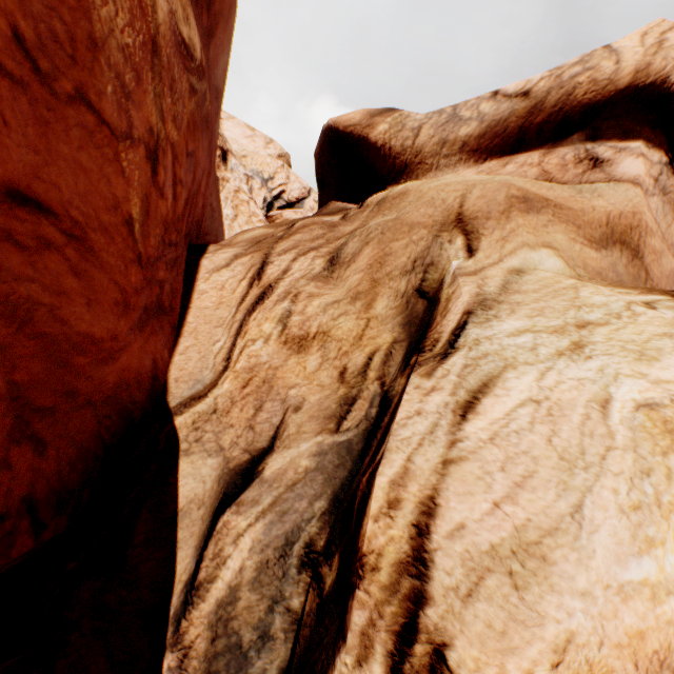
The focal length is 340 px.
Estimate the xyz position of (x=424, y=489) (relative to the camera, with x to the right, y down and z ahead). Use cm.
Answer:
(59, 103, 228)

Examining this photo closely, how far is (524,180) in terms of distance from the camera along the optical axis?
17.1 ft

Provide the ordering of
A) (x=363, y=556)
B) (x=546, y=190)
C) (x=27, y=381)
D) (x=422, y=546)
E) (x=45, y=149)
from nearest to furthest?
(x=422, y=546) < (x=363, y=556) < (x=45, y=149) < (x=27, y=381) < (x=546, y=190)

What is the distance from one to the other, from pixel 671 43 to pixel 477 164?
9.82 feet

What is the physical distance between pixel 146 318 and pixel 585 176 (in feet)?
22.9

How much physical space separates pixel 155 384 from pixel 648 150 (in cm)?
845

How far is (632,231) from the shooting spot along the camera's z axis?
4.86m

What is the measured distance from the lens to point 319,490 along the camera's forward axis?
3752 mm

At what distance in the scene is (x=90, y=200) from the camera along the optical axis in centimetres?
290

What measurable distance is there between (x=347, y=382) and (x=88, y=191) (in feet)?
10.8

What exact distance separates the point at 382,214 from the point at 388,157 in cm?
186

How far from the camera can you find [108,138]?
2938mm

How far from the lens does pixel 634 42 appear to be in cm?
539

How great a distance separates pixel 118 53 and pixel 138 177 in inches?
37.9

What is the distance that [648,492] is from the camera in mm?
2092

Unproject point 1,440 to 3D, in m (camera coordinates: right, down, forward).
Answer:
(-2.51, 0.78, 2.52)

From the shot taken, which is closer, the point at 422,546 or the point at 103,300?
the point at 422,546

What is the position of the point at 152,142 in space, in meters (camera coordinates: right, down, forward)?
(-1.91, -2.01, 3.48)

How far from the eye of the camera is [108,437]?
151 inches

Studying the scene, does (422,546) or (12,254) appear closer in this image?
(422,546)

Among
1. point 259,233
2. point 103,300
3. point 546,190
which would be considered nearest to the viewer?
point 103,300

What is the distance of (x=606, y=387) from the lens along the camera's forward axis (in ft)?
8.46
